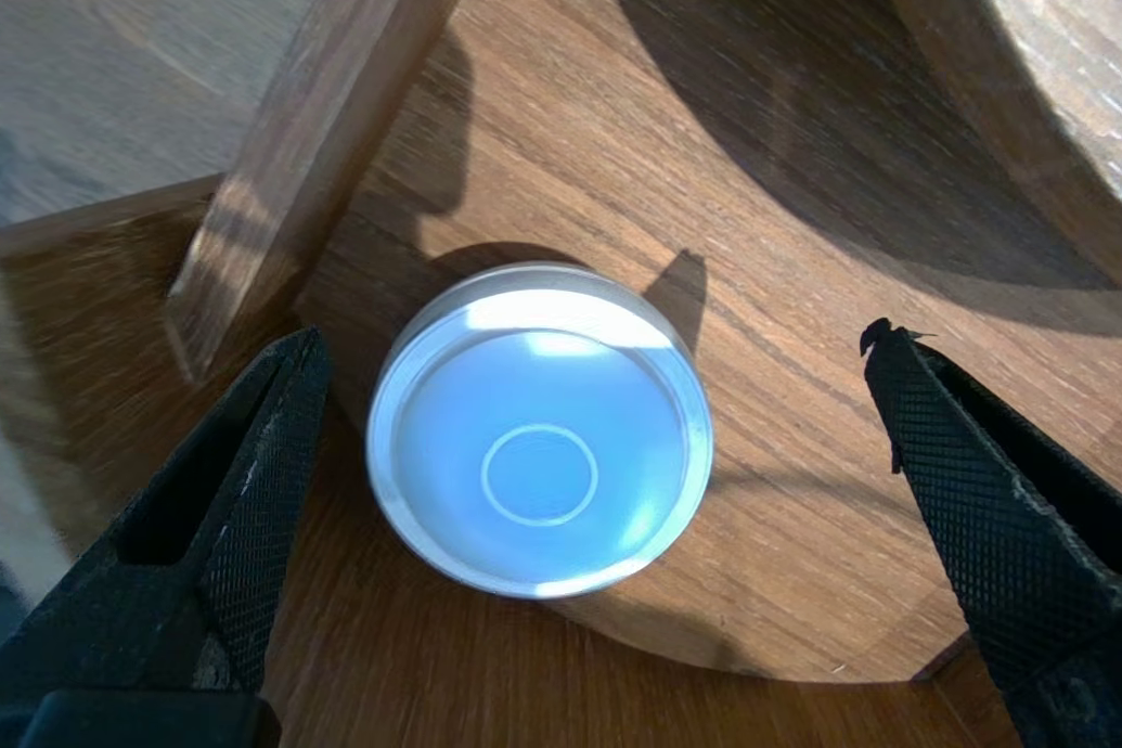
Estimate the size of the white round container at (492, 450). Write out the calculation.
Actual span ≈ 7.5 cm
Edge pixels: (377, 499), (692, 367)
Span in the image = √((692 − 377)² + (499 − 367)²) = 342 px
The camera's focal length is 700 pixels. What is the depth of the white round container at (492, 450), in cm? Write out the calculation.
Distance from the camera = focal length × actual span ÷ span in the image = 700 × 7.5 ÷ 342 = 15.4 cm
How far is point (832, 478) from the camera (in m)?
0.217
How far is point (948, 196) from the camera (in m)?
0.184
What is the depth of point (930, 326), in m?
0.198
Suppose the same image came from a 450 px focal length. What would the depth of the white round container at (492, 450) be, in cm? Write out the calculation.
Distance from the camera = focal length × actual span ÷ span in the image = 450 × 7.5 ÷ 342 = 9.9 cm
